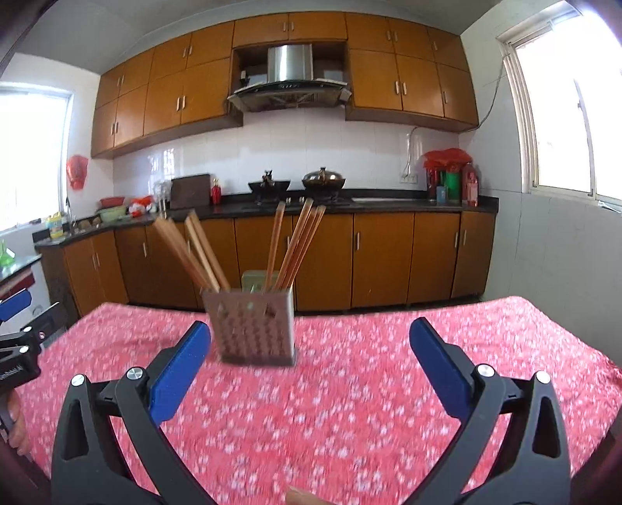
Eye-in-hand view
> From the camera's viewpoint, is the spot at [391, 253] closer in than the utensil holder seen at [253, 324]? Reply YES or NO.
NO
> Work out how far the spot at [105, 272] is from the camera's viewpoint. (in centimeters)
~137 centimeters
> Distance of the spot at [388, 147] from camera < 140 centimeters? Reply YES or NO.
NO
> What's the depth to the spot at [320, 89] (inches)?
~53 inches
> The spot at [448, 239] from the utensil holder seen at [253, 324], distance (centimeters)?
~156 centimeters
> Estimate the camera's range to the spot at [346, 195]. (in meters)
~1.97 meters
